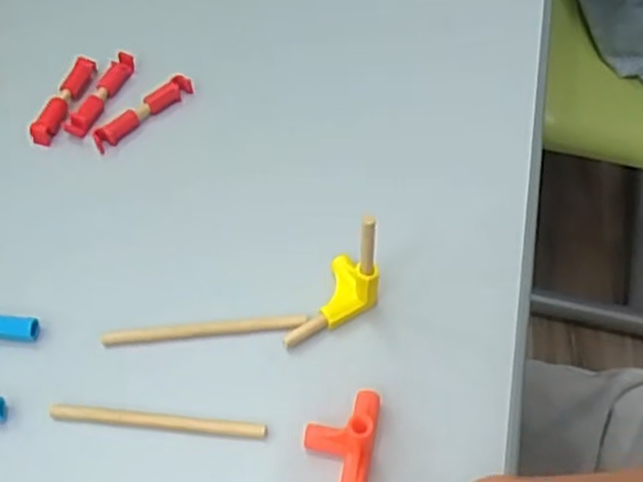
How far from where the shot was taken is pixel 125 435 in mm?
294

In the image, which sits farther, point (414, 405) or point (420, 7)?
point (420, 7)

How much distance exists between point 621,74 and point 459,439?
653mm

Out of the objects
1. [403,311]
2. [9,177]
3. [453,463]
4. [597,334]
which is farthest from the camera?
[597,334]

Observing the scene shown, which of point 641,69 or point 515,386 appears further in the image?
point 641,69

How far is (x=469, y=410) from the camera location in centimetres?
30.0

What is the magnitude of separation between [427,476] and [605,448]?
208 mm

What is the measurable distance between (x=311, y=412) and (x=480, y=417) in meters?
0.07

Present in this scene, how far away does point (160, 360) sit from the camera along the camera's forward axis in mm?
315

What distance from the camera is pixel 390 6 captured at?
475mm

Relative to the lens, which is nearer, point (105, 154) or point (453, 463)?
point (453, 463)

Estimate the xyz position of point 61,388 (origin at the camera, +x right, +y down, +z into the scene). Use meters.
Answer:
(-0.107, 0.060, 0.306)

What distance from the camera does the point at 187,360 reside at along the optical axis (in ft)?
1.03

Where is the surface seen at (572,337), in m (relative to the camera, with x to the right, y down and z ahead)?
(0.352, 0.136, 1.066)

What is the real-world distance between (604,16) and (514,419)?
61.9 cm

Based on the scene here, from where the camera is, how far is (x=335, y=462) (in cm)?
28.5

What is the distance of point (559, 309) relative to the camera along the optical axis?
1054 mm

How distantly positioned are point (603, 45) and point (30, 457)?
73.1cm

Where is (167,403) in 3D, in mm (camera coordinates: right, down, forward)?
(-62, 66, 302)

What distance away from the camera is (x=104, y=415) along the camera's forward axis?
0.30 meters

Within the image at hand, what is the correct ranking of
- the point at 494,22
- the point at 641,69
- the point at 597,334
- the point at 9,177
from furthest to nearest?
the point at 597,334 → the point at 641,69 → the point at 494,22 → the point at 9,177

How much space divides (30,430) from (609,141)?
66.6 centimetres

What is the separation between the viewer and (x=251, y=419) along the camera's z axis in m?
0.30
